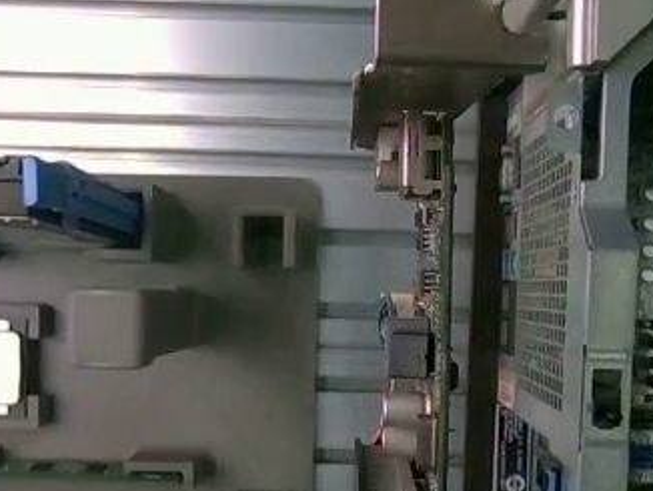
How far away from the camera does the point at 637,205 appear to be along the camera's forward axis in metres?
0.405

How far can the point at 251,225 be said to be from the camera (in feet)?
1.296

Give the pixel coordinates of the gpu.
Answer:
(419, 355)

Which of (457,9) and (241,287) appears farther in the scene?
(241,287)

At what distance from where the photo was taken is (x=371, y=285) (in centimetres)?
43.0

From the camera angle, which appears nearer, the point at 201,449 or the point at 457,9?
the point at 457,9

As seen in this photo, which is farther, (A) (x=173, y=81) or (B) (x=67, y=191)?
(A) (x=173, y=81)

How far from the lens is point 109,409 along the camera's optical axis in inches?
16.71

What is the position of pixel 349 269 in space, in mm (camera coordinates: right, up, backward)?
(13, -14, -431)

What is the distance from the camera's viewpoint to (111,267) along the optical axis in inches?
16.86

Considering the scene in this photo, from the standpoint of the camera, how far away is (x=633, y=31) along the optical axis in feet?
0.866

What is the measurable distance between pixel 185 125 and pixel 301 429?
0.580 ft

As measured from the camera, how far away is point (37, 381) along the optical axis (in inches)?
16.65

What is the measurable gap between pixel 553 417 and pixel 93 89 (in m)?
0.301

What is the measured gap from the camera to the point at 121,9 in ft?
1.459

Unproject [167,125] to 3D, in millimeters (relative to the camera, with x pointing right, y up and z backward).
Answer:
(-86, 64, -440)

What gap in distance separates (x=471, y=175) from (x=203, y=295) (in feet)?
0.519
